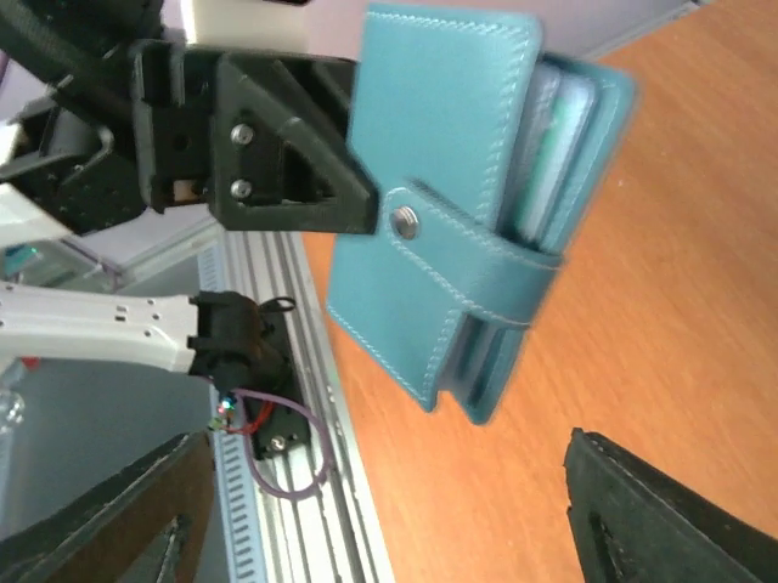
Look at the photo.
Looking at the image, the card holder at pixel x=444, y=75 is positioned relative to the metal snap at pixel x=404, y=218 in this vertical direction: up.
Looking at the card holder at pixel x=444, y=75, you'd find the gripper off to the left in this shot.
